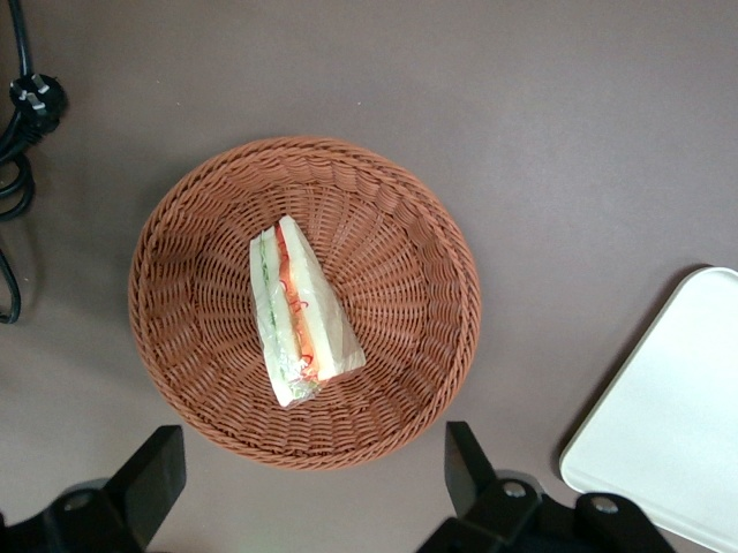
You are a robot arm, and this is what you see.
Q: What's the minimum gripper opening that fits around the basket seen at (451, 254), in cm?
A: ~28.6 cm.
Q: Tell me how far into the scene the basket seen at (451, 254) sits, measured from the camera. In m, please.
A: ~0.350 m.
